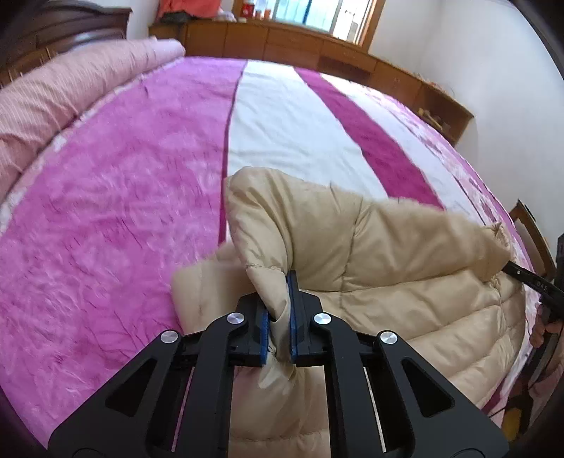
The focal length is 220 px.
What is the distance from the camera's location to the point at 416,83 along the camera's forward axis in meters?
1.48

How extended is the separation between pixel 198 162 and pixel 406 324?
0.33 m

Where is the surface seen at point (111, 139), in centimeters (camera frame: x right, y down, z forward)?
(-32.9, -16.9, 30.1)

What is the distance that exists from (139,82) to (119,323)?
0.83m

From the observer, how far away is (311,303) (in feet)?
0.29

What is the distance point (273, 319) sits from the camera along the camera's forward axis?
0.09m

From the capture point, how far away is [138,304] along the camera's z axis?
158mm

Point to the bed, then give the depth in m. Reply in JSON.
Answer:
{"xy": [123, 211], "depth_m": 0.218}

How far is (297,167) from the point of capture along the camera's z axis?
0.34m

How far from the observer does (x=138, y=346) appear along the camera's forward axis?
0.13 metres

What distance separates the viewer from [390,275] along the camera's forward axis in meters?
0.16

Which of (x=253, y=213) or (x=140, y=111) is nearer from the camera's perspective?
(x=253, y=213)

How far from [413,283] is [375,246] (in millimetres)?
62

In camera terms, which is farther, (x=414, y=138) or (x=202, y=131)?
(x=414, y=138)

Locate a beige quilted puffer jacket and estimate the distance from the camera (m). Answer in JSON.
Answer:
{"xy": [381, 254], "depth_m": 0.151}

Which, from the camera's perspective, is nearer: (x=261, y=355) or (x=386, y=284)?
(x=261, y=355)

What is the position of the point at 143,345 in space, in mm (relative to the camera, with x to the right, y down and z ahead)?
(-116, 103, 134)

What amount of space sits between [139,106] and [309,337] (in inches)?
23.60

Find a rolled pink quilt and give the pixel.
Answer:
(53, 102)

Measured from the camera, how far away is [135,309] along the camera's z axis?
154mm
